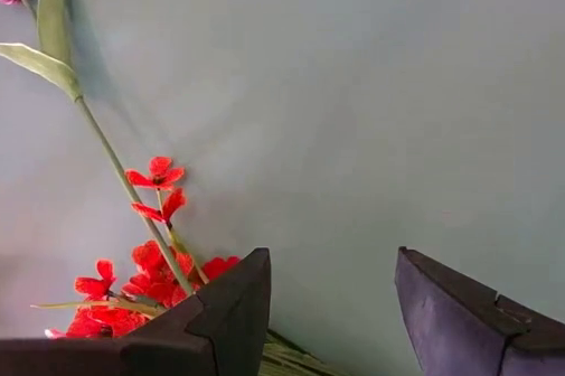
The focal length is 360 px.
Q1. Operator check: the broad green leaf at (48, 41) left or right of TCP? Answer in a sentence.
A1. With respect to the fingers, the broad green leaf at (48, 41) is located on the left.

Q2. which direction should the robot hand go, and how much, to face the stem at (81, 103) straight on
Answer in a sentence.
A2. In the plane normal to the approach direction, the tool must move to align with the stem at (81, 103) by 15.7 centimetres to the left and 3.4 centimetres up.

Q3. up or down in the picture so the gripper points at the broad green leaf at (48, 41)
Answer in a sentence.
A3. For the jaws to point directly at the broad green leaf at (48, 41), the camera frame direction is up.

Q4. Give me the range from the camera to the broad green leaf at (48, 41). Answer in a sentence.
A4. In this image, the depth of the broad green leaf at (48, 41) is roughly 24.5 centimetres.

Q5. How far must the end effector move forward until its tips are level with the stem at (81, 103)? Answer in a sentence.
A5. The remaining forward travel before the fingers are even with the stem at (81, 103) is 14.8 centimetres.

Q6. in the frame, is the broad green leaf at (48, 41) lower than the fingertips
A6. No.

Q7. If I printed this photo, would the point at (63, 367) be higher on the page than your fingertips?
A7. No.

